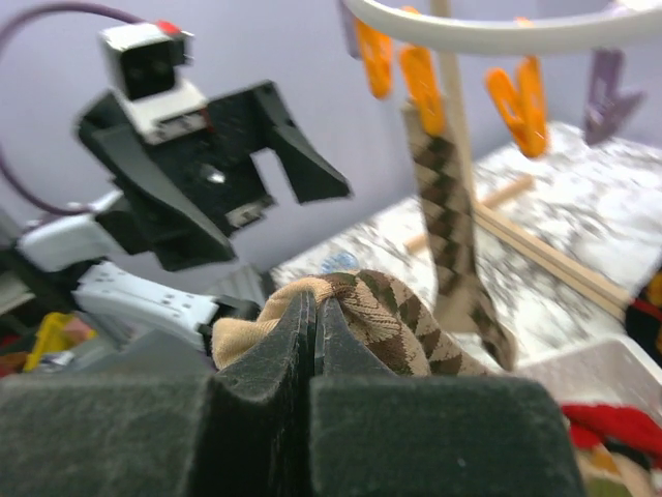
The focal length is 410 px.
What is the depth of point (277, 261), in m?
0.885
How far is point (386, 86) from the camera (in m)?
0.302
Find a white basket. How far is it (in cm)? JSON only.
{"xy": [607, 370], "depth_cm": 42.7}
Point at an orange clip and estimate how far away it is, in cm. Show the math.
Pixel: (415, 57)
Endpoints: (412, 46), (434, 135)
Span in the image = √((434 − 412)² + (135 − 46)²) = 92 px
Actual span ≈ 5.9 cm
Distance = focal length × actual span ÷ span in the image = 410 × 5.9 ÷ 92 = 26.3 cm
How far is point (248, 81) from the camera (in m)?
0.683
